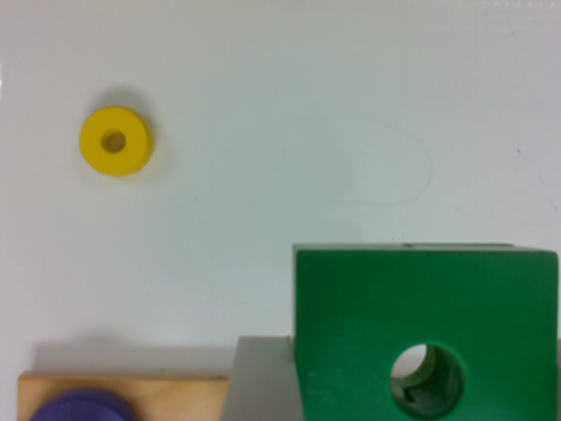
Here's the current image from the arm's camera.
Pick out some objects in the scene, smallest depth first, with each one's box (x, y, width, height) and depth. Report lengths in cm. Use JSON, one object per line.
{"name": "wooden board", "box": [18, 372, 210, 49], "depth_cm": 35.9}
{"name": "yellow round ring", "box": [81, 107, 72, 68], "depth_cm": 37.4}

